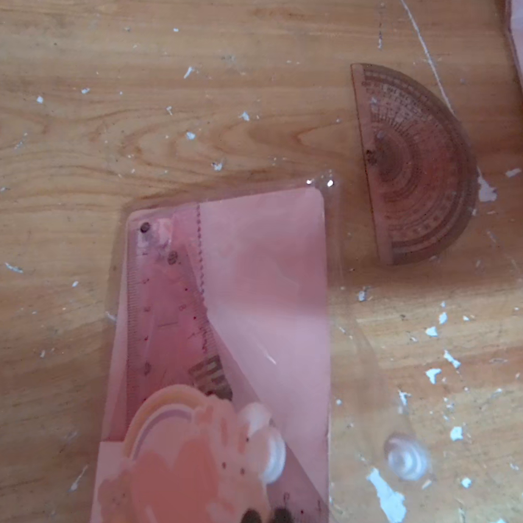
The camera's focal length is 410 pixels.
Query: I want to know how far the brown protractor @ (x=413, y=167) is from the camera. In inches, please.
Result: Around 7.7 inches.
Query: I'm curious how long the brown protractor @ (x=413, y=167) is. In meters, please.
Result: Probably 0.091 meters.
